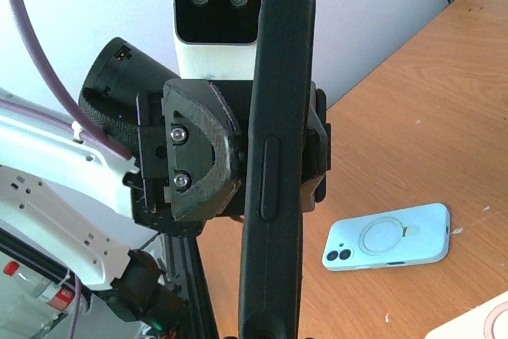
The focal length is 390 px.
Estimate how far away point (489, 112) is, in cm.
49.6
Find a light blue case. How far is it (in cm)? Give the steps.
Location: (407, 236)
Edge pixels: (325, 248), (449, 230)
Apparent size = √((449 − 325)² + (248 − 230)²) = 125 px
Real size ≈ 15.1 cm
Distance from the camera = focal length × real size ÷ apparent size = 390 × 15.1 ÷ 125 = 47.1 cm
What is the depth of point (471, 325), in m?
0.34
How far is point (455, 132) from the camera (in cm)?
51.1
